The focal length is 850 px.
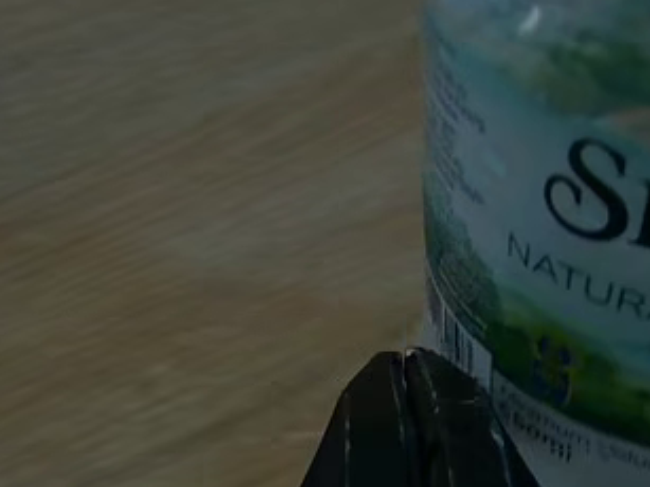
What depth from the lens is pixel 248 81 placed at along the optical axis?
242mm

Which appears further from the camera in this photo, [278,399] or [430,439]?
[278,399]

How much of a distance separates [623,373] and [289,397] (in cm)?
8.6

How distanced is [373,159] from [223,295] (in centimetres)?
5.3

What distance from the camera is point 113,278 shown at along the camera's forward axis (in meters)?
0.19

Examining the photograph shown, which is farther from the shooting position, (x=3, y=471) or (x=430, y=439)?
(x=3, y=471)

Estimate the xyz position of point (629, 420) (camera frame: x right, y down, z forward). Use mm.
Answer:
(33, 19, 91)

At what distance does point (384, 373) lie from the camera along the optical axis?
0.09m

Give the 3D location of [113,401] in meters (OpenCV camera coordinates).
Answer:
(-0.042, 0.031, 0.168)

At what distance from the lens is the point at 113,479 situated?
0.509 ft

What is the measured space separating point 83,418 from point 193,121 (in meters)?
0.09

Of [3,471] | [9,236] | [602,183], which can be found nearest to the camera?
[602,183]

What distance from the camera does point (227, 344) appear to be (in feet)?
0.57

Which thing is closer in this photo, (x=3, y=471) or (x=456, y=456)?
(x=456, y=456)

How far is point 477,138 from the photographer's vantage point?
0.09 m

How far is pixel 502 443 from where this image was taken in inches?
3.19

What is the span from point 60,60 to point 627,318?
0.22 metres

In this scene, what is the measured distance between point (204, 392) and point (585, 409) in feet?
0.30

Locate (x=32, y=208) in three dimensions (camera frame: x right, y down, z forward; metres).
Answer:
(-0.072, -0.008, 0.213)

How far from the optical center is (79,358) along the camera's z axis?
17.7 cm

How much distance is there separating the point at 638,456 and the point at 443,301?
0.03 metres

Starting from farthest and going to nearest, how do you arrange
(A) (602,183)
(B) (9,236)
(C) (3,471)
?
(B) (9,236)
(C) (3,471)
(A) (602,183)

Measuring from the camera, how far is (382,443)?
0.269 ft
